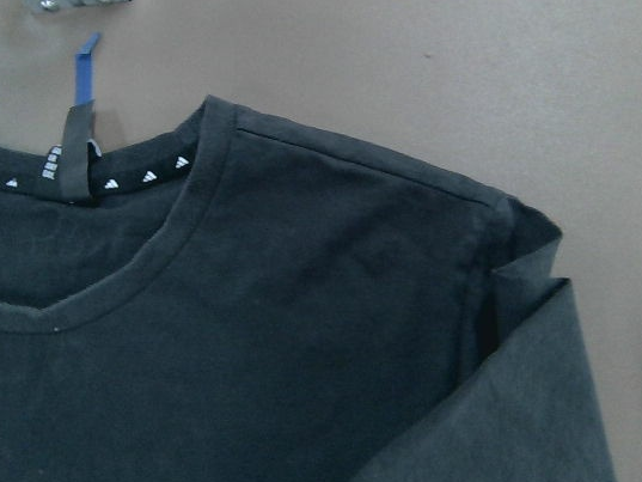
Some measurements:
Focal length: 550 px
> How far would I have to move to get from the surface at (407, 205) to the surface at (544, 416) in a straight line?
Approximately 4.0 inches
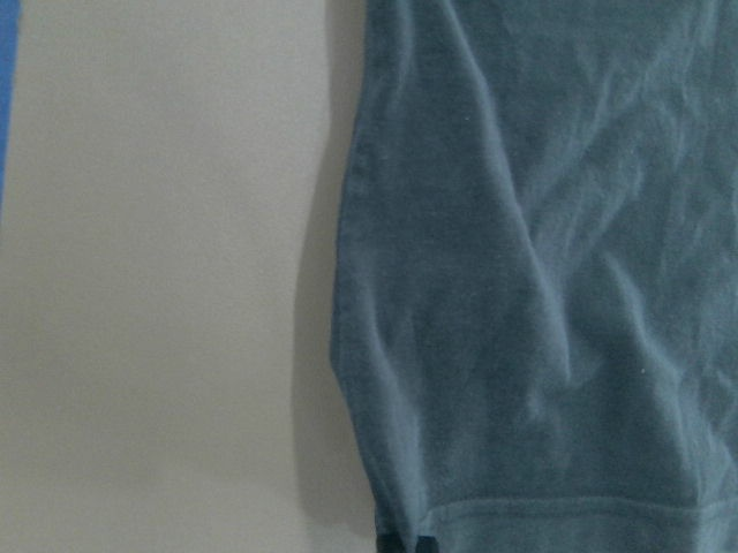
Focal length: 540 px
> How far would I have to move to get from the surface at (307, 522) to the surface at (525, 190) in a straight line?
Approximately 5.1 inches
